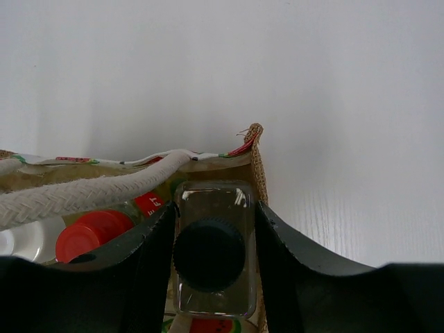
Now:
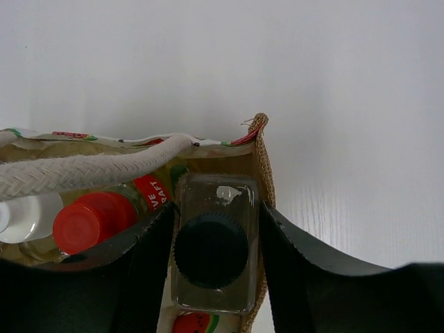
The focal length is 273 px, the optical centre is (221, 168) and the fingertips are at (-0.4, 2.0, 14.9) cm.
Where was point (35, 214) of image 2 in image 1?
[39, 239]
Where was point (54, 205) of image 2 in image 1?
[57, 229]
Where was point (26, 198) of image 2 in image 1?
[31, 224]
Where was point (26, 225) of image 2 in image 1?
[31, 250]
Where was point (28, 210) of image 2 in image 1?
[32, 236]
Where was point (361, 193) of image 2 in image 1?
[365, 203]
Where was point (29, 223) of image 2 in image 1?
[34, 247]
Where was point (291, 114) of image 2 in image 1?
[293, 121]
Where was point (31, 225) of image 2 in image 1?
[36, 250]
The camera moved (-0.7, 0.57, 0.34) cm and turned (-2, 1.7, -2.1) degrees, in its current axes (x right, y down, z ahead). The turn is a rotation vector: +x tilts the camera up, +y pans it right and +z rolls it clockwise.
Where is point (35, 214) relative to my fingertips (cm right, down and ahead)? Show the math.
In image 1: (39, 239)
Lens distortion: small
Corrected for the turn = (39, 239) rotated by (2, -1.7, 2.1) degrees = (26, 223)
Disparity in x = 26 - 35 = -9 px, too small to triangulate
Depth: about 13.1 cm
Right of the camera: about -9.1 cm
Down from the camera: about 2.2 cm
Offset = (right, down, depth) - fingertips = (-9.1, 2.2, 13.1) - (-0.4, 2.0, 14.9) = (-8.7, 0.2, -1.8) cm
Between the fingers? no
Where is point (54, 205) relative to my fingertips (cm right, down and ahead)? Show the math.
In image 1: (57, 229)
Lens distortion: small
Corrected for the turn = (57, 229) rotated by (2, -1.7, 2.1) degrees = (45, 214)
Disparity in x = 45 - 54 = -9 px, too small to triangulate
Depth: about 14.0 cm
Right of the camera = (x - centre x) * depth / focal length = (54 - 221) * 14.0 / 273 = -8.6 cm
Down from the camera = (y - centre y) * depth / focal length = (205 - 168) * 14.0 / 273 = 1.9 cm
Offset = (right, down, depth) - fingertips = (-8.6, 1.9, 14.0) - (-0.4, 2.0, 14.9) = (-8.2, -0.1, -0.9) cm
Between the fingers? no
